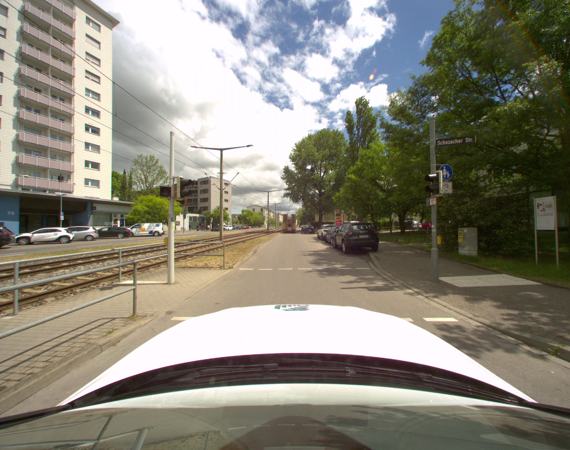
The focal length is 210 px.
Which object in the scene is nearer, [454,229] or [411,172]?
[454,229]

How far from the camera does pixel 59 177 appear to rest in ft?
106

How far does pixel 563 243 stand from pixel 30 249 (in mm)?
32584

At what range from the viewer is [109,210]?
107 ft

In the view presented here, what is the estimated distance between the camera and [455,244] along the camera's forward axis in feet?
29.6

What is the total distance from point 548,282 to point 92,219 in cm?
4274

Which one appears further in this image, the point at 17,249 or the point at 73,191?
the point at 73,191

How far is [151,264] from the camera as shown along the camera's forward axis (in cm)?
857

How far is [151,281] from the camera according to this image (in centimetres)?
581

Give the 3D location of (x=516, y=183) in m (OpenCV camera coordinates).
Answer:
(7.30, -1.28, 6.85)

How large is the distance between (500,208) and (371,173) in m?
10.5

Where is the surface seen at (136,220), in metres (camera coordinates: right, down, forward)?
(-21.91, -0.53, 30.57)

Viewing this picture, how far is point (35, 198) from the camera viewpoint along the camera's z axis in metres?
25.7

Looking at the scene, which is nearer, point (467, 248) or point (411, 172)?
point (467, 248)

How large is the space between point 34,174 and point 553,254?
48858 millimetres

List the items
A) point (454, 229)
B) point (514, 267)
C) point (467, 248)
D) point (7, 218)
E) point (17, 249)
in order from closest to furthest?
point (514, 267)
point (467, 248)
point (454, 229)
point (17, 249)
point (7, 218)

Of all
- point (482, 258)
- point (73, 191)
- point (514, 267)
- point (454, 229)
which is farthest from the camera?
point (73, 191)

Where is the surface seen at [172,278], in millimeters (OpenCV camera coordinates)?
(-3068, 1423, 5597)

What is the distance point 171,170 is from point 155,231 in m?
30.3

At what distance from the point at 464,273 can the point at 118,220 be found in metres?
42.5

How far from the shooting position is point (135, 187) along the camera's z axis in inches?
2087

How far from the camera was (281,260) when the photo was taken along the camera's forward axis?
31.1 ft

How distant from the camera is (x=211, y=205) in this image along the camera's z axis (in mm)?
67243
